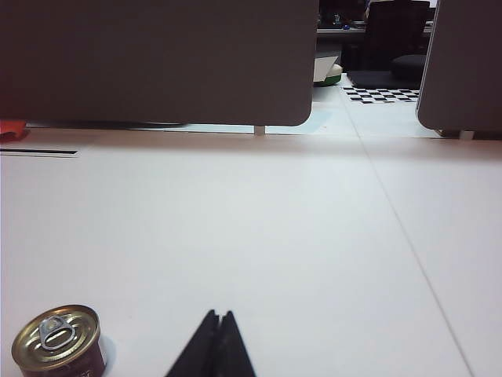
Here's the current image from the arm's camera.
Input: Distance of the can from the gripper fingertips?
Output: Approx. 20.1 centimeters
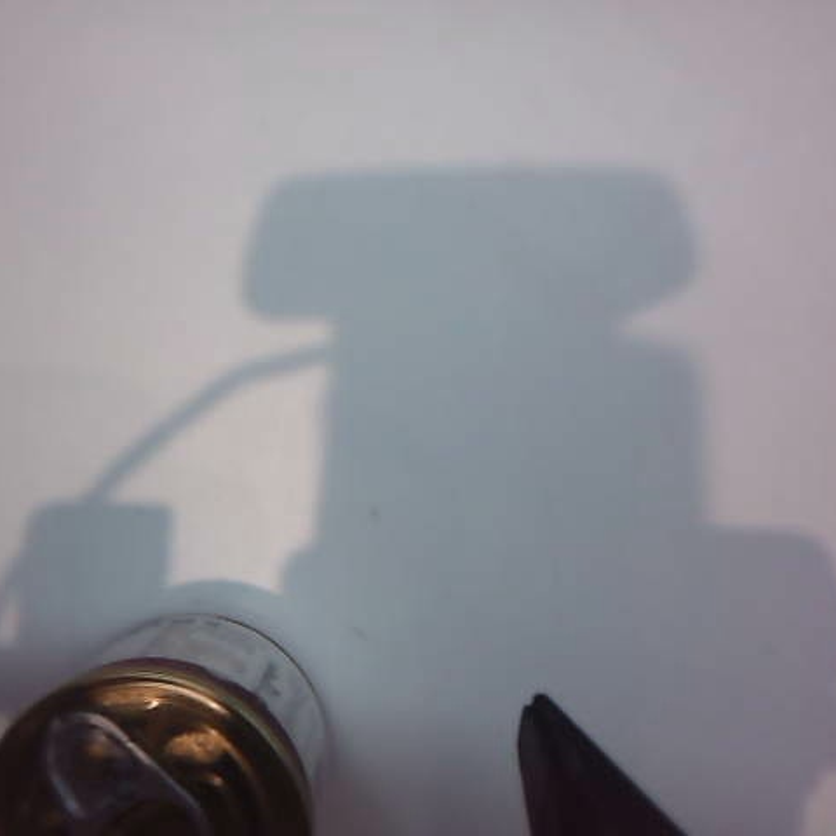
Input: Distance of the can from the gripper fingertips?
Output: Approx. 3.4 centimeters
